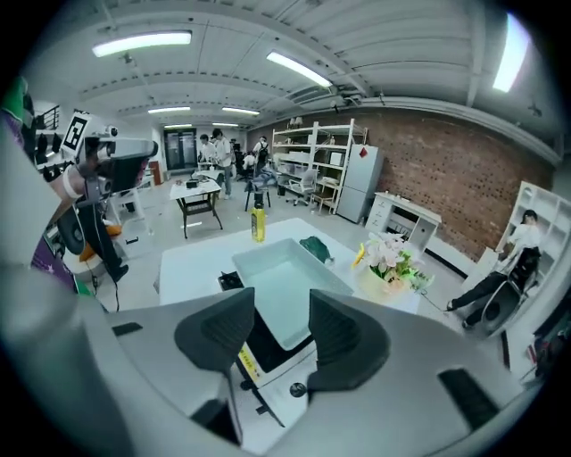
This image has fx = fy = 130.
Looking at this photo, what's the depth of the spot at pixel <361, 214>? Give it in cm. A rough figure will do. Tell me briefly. In camera coordinates, the spot at pixel <361, 214> has a depth of 262cm.
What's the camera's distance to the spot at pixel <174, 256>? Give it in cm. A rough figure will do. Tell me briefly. From where the picture was taken, the spot at pixel <174, 256> is about 44cm away.
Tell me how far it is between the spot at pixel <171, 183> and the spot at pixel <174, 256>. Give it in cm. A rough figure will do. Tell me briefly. Straight-line distance, the spot at pixel <171, 183> to the spot at pixel <174, 256>: 656cm.
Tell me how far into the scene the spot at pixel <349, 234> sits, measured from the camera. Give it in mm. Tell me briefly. The camera sees the spot at pixel <349, 234> at a depth of 2289mm.
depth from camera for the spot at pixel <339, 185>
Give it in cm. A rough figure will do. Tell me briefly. The spot at pixel <339, 185> is at a depth of 286cm.
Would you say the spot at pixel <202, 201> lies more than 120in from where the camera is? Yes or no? no
